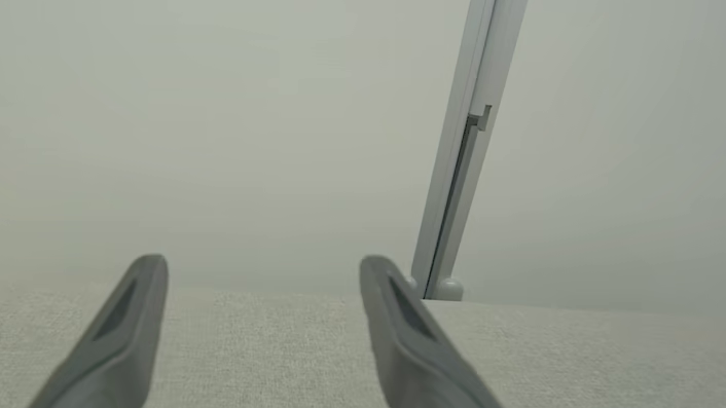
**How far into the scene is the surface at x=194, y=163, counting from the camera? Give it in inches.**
26.7

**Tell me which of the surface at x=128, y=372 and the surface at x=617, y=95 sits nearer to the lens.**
surface at x=128, y=372

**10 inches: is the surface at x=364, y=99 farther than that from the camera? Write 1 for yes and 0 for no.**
1

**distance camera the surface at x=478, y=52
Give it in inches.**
27.0

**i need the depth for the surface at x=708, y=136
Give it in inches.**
30.5

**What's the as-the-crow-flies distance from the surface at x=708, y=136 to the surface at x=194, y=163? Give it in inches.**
27.9

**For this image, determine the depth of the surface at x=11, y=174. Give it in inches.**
25.3

